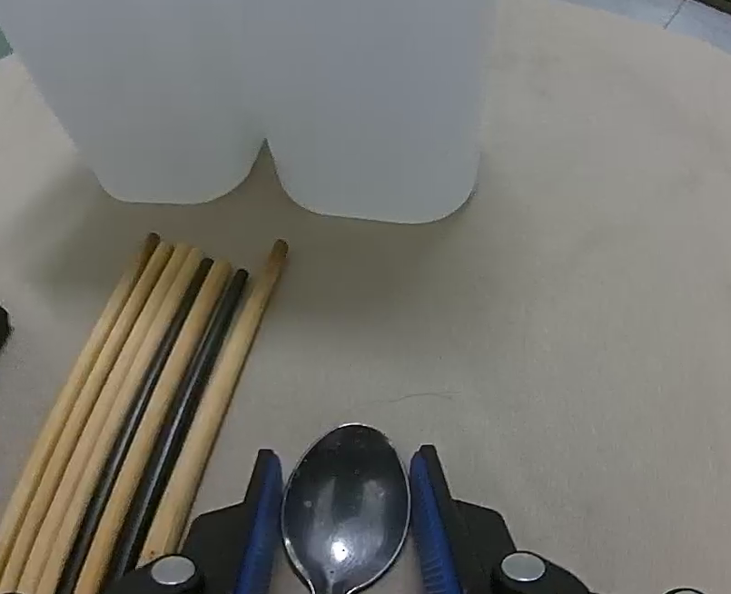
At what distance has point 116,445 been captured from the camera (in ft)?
0.44

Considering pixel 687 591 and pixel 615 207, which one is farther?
pixel 615 207

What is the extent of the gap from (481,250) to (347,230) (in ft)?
0.14

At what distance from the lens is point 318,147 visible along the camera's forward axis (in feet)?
0.49

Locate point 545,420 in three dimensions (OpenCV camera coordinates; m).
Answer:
(0.044, 0.030, 0.130)

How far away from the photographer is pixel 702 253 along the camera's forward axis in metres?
0.15

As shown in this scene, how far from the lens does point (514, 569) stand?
0.08 meters

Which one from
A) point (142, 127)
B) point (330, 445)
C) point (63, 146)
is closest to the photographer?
point (330, 445)

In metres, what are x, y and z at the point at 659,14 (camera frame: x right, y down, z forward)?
(0.878, -0.848, 1.341)

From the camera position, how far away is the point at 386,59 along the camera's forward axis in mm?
120

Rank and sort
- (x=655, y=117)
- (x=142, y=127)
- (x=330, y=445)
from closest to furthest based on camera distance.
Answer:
(x=330, y=445) < (x=142, y=127) < (x=655, y=117)

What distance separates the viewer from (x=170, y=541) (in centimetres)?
11.8

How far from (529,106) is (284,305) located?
0.12m

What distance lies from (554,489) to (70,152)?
0.23m

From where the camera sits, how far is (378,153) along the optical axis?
0.15 meters

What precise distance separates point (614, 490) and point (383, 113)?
107mm

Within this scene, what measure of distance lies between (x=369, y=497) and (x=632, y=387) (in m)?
0.07

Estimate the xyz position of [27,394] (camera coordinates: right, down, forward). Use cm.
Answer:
(-10.4, 2.9, 14.8)

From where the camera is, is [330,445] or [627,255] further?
[627,255]

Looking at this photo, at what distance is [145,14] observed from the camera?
11.9 cm

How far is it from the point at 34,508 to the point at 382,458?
0.09 metres

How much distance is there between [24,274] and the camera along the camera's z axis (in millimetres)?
180
